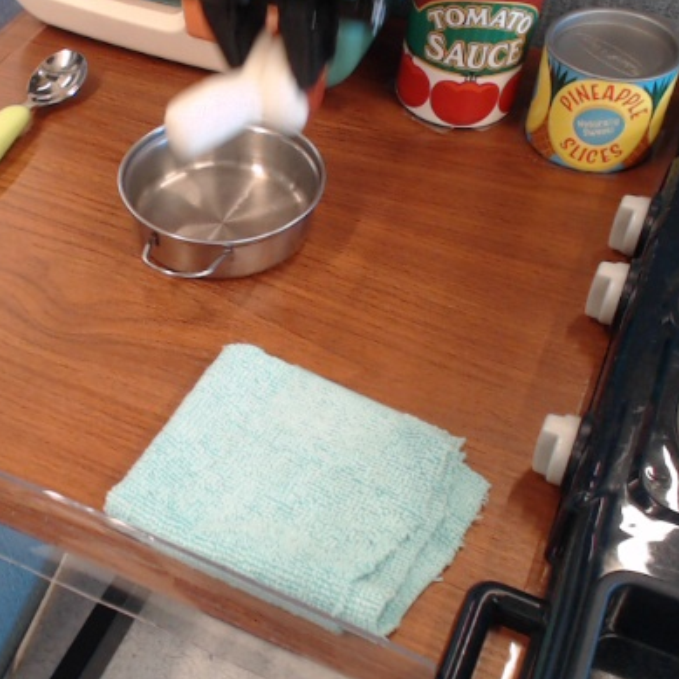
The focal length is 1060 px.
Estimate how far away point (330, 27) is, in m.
0.477
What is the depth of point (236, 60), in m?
0.491
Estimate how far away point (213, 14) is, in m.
0.470
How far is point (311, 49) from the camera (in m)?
0.459
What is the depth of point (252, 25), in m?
0.495
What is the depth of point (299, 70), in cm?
47.5
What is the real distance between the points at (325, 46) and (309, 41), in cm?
3.4
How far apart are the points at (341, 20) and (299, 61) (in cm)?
2.9
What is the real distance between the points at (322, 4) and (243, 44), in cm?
5.6
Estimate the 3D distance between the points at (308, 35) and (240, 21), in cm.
4.4
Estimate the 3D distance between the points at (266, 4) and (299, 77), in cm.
3.6
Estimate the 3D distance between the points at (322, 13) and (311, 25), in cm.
0.8
